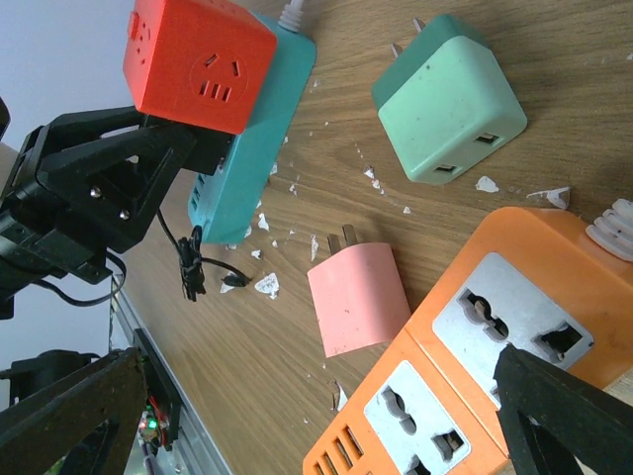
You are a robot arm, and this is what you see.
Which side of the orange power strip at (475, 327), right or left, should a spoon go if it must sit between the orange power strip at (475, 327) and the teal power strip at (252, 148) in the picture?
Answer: left
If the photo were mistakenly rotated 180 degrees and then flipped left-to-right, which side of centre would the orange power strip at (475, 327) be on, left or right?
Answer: right
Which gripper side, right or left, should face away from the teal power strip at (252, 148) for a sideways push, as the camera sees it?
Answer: right
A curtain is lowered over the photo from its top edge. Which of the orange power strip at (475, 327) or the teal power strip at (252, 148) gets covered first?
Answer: the teal power strip
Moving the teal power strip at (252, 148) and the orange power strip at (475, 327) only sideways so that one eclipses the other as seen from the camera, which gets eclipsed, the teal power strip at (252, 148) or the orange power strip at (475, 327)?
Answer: the teal power strip
